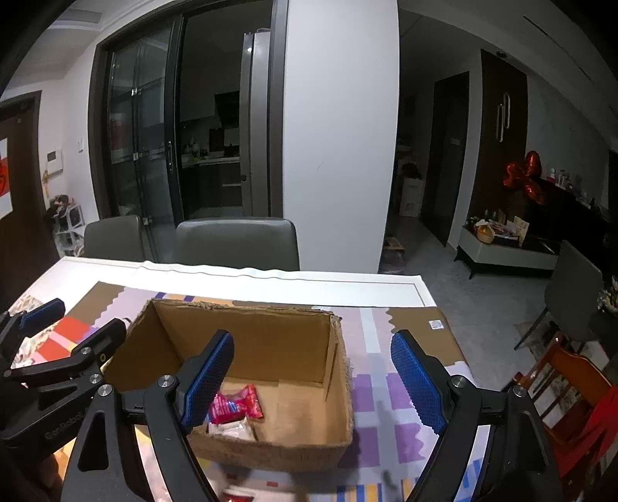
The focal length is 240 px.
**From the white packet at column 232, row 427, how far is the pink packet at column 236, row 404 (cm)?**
~3.4 centimetres

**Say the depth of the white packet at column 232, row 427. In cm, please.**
~23.3 centimetres

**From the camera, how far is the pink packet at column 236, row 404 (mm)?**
~261 millimetres

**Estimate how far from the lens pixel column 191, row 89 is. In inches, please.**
~97.7 inches

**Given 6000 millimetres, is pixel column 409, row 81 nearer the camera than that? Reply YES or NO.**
YES

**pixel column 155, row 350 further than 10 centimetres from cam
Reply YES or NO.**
YES

